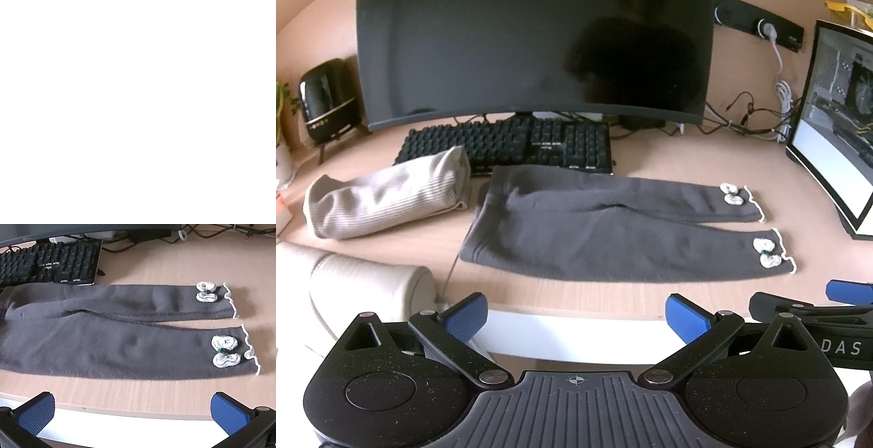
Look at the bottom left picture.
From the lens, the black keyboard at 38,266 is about nineteen inches away.
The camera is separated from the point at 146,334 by thirteen inches.
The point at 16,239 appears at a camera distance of nineteen inches.
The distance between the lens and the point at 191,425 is ten inches.
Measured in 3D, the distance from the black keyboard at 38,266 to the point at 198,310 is fourteen inches.
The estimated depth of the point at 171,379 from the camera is eleven inches.
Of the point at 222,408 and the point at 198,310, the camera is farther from the point at 198,310.
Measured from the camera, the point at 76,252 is nineteen inches away.
